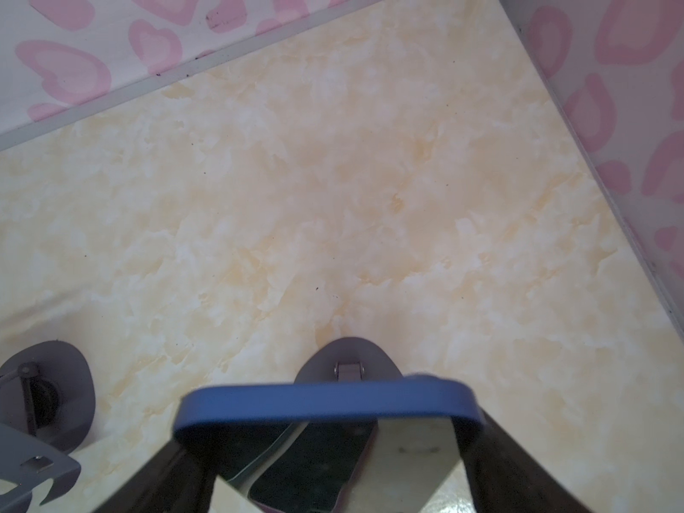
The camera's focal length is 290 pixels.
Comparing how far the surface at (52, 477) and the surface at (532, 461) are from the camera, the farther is the surface at (52, 477).
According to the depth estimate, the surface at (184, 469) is 0.07 m from the camera.
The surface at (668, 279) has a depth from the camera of 0.26 m.
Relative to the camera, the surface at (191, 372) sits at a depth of 0.22 m.
